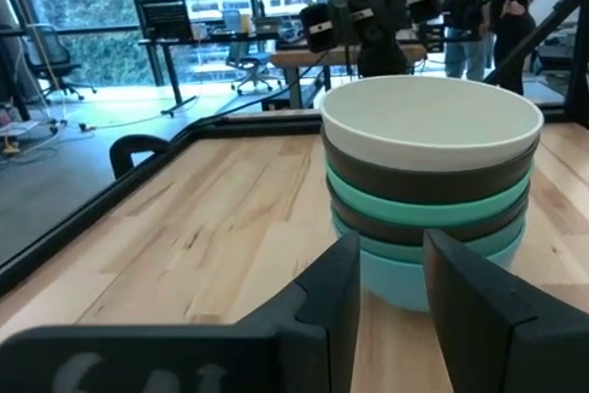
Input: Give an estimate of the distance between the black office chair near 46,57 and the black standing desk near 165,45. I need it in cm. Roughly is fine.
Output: ~134 cm
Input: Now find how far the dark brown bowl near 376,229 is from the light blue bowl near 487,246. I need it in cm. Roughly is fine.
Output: ~7 cm
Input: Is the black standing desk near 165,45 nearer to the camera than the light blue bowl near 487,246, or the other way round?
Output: The light blue bowl
